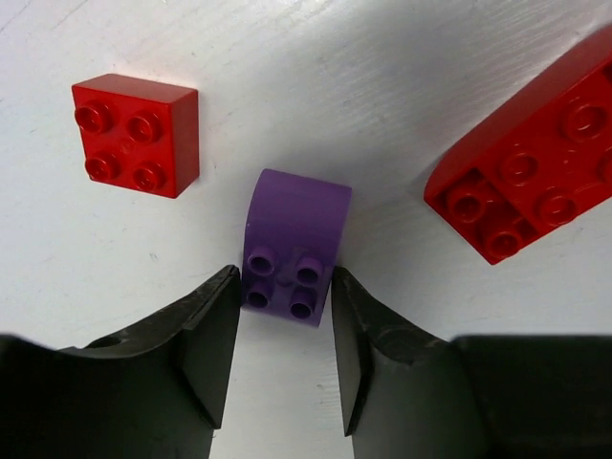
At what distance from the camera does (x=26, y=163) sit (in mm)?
153

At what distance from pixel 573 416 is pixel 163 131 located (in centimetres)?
11.2

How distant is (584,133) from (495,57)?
0.098ft

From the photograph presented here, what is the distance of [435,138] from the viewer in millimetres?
114

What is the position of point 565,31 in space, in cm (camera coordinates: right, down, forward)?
(6.7, -5.1, 9.3)

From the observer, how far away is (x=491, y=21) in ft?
0.312

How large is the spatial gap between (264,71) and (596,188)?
0.096 m

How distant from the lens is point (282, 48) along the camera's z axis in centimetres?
10.9

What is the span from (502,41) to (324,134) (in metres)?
0.054

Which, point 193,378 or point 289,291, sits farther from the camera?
point 289,291

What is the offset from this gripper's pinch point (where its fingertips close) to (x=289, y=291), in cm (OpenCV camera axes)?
(0.2, 0.4, -1.3)

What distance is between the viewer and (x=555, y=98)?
86mm

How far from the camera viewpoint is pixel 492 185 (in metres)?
0.100

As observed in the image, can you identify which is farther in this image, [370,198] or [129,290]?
[129,290]

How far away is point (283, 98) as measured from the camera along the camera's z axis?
0.383 feet

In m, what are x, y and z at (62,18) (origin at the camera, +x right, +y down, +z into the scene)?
(-0.075, -0.068, 0.117)

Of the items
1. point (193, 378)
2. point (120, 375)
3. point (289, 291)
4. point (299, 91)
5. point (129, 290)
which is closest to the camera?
point (120, 375)

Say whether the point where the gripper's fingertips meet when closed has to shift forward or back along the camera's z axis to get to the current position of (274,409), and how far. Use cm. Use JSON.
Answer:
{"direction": "forward", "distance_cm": 6.3}

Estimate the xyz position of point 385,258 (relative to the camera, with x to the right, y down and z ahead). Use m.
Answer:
(0.033, 0.010, 0.141)

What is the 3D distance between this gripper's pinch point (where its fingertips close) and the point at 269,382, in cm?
8.0

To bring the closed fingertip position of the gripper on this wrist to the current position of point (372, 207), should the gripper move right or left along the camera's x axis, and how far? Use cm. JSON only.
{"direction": "right", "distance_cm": 3.1}

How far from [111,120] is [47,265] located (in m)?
0.112

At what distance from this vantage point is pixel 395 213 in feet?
0.427

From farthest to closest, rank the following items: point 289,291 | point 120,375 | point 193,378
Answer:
point 289,291 > point 193,378 > point 120,375

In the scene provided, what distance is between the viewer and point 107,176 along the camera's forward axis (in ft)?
0.394
